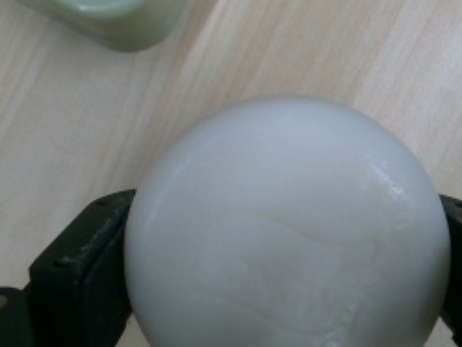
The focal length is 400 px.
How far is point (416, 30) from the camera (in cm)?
15.5
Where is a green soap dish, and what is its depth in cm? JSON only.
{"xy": [119, 2], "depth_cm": 12.2}
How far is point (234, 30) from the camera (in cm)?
15.4
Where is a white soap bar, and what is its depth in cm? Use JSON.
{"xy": [286, 253], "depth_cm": 7.2}
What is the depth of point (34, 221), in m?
0.160
